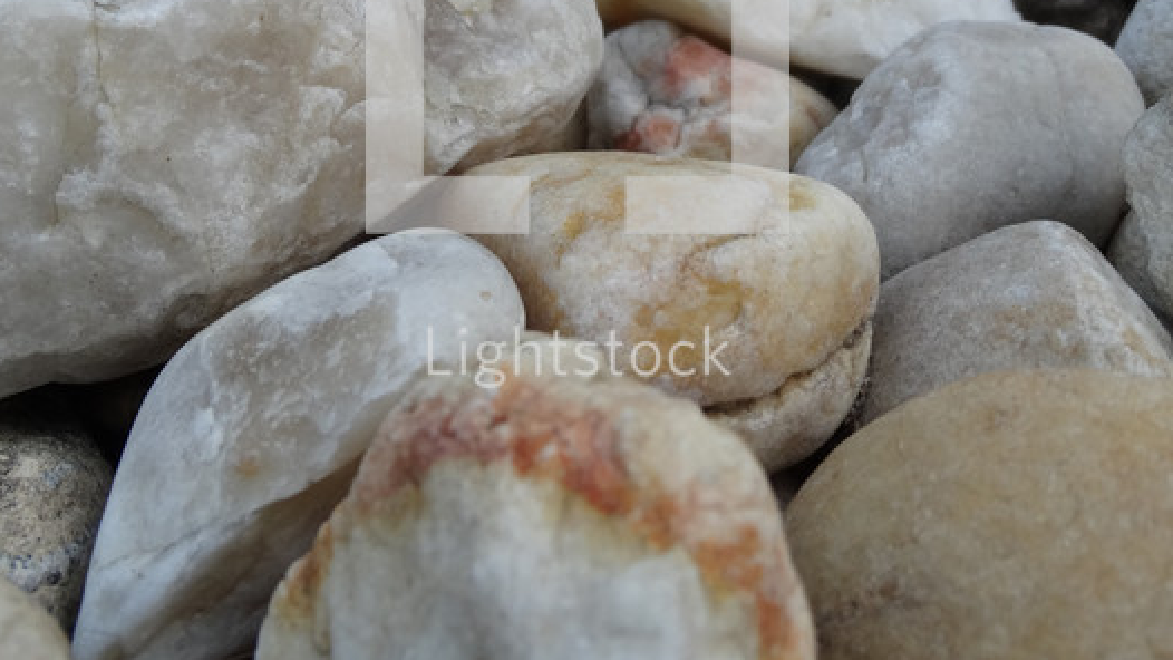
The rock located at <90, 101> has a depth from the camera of 25.0 cm.
